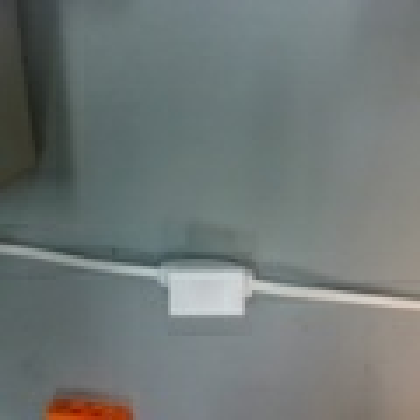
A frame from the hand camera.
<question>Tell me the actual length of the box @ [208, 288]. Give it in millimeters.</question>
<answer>around 47 mm</answer>
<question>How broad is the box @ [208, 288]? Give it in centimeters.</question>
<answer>Something like 3.3 cm.</answer>
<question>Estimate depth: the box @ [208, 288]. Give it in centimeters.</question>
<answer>Approximately 30.9 cm.</answer>
